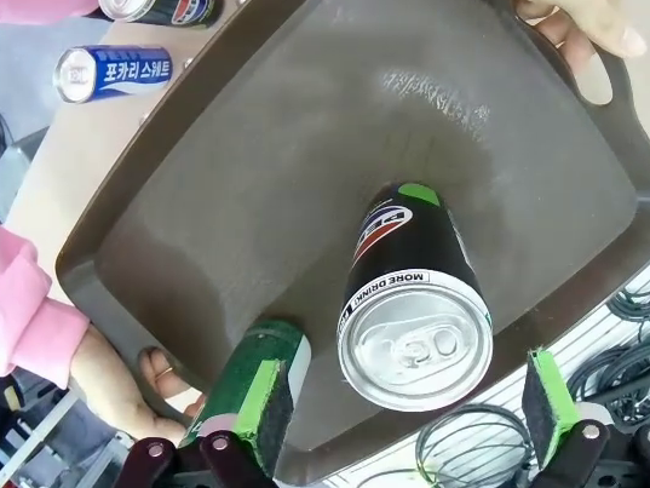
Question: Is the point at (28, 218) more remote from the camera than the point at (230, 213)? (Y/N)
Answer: Y

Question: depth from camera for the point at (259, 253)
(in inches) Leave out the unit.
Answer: 13

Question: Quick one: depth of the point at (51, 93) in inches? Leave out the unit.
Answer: 58

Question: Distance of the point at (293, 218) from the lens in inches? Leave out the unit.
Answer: 12

